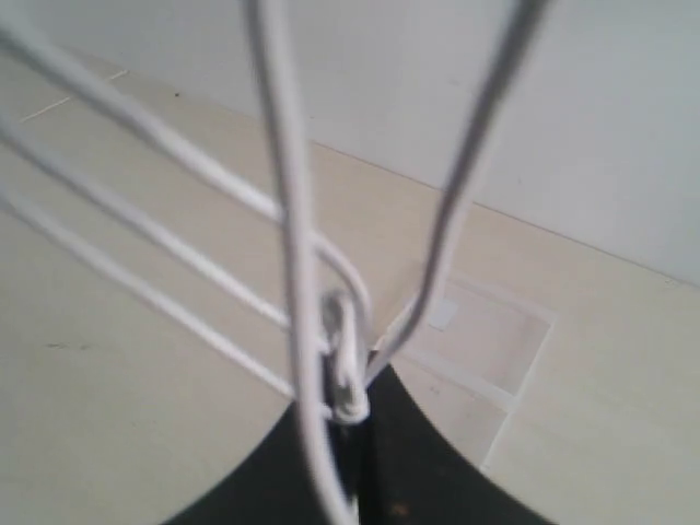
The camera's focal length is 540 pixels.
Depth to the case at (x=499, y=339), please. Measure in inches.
17.4 inches
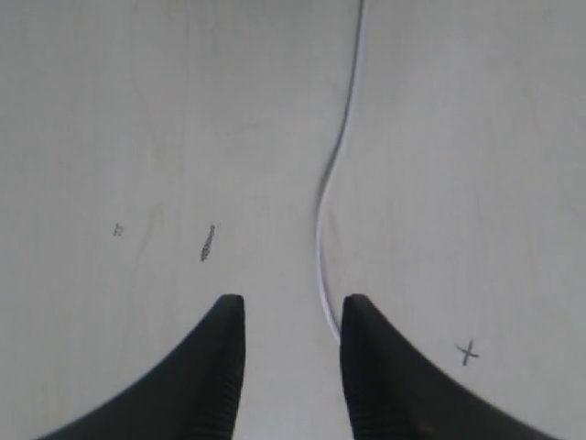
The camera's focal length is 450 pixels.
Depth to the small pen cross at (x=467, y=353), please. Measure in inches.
7.2 inches
